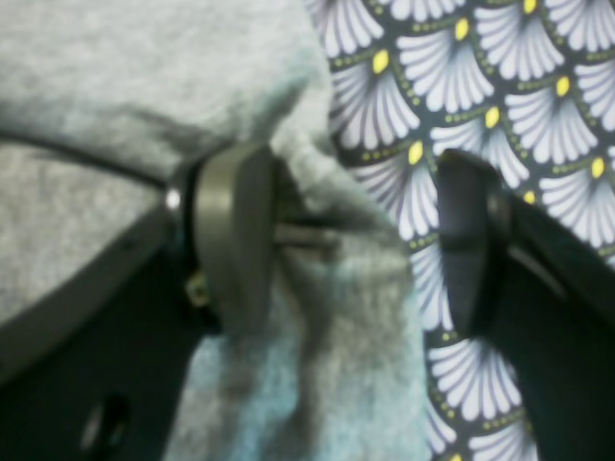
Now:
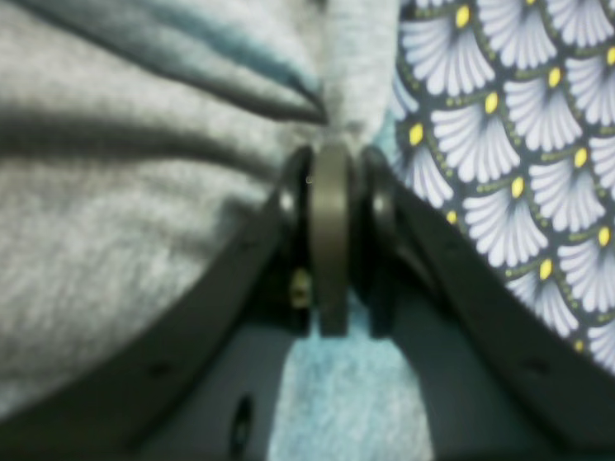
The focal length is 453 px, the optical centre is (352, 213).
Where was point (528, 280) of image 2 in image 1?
hidden
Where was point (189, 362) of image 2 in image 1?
on the gripper
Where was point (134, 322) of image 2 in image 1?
hidden
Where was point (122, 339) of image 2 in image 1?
hidden
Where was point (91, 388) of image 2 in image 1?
on the gripper
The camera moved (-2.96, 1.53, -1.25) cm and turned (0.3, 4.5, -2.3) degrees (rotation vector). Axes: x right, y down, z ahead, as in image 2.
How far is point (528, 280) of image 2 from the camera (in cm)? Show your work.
Same point in image 1: hidden, so can't triangulate
Depth by eye ≈ 14.2 cm
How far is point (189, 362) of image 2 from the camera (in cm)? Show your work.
Same point in image 1: it moves with the camera, so can't triangulate
Depth by eye ≈ 5.9 cm
